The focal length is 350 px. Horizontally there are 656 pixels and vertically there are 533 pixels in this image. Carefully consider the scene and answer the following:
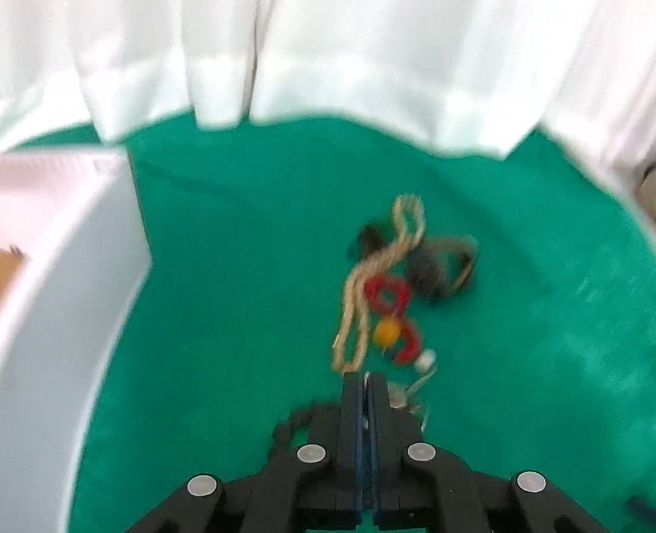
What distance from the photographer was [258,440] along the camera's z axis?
185mm

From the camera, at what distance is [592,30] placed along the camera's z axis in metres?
0.41

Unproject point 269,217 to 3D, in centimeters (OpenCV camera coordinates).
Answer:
(-5.3, -4.5, 31.5)

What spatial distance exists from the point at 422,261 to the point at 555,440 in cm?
17.9

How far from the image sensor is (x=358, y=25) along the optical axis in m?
0.39

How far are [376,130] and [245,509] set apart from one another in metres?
0.45

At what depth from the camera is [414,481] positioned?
6.7 cm

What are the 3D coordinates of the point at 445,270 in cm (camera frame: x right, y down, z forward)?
(9.8, 0.3, 28.6)

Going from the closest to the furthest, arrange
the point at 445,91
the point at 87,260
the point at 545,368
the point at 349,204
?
1. the point at 87,260
2. the point at 545,368
3. the point at 349,204
4. the point at 445,91

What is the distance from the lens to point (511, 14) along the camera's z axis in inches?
13.69

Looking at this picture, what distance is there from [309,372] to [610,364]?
11.37 inches

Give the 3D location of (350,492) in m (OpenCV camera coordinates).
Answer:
(0.004, 0.049, 0.066)

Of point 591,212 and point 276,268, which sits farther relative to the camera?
point 591,212

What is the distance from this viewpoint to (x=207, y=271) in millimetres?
263

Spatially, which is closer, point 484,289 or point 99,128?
point 484,289

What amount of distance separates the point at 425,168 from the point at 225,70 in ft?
0.89

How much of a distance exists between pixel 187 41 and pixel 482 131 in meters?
0.44

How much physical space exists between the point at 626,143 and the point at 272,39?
917mm

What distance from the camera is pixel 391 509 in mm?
60

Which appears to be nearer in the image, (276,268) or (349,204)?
(276,268)

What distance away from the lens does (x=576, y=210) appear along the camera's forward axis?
44.5 cm

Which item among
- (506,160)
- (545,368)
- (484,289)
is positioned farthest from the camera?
(506,160)

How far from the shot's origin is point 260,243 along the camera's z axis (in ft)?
0.95
